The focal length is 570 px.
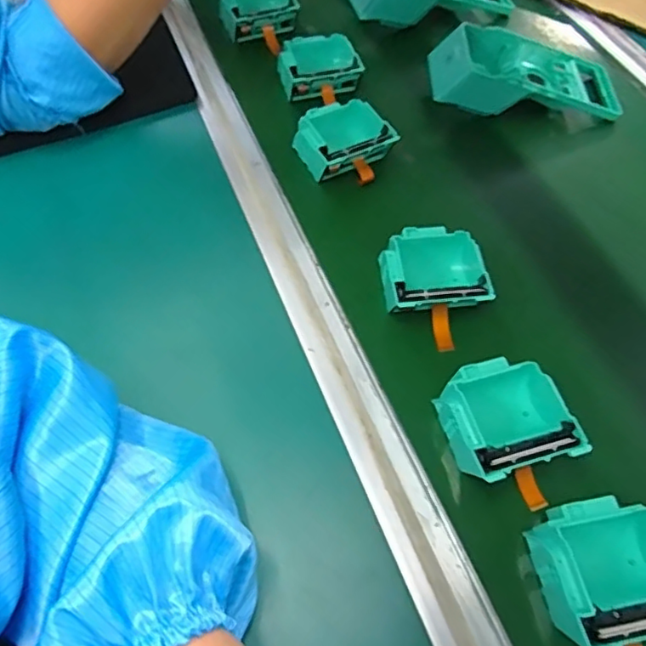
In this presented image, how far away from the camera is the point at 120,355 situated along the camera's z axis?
1.528ft

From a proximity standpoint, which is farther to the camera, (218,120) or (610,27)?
(610,27)

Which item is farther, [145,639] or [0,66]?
[0,66]

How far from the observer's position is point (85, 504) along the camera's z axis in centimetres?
28.2

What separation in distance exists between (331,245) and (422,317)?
10.9 centimetres

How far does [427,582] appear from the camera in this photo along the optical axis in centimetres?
34.5

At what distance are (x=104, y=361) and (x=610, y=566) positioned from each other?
15.41 inches

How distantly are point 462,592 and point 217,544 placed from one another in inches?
6.29

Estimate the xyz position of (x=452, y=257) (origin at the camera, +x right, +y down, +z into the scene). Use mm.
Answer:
(101, -52, 446)

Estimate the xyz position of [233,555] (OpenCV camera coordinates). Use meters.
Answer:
(-0.044, 0.115, 0.283)

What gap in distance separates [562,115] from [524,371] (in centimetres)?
32.4

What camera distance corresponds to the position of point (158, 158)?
53.4 cm

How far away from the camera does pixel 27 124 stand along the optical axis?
516 mm

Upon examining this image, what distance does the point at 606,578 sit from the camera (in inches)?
13.31

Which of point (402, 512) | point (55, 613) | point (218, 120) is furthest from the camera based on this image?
point (218, 120)

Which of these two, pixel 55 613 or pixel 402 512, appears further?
pixel 402 512

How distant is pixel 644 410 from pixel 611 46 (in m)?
0.442

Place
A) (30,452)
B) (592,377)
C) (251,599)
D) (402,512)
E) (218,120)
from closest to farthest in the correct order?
(30,452), (251,599), (402,512), (592,377), (218,120)

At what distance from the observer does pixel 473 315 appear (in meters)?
0.444

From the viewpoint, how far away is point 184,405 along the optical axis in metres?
0.430

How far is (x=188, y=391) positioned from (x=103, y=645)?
0.697ft

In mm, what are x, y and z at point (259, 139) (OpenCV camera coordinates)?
(-62, -179, 558)

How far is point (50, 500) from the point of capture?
0.281m
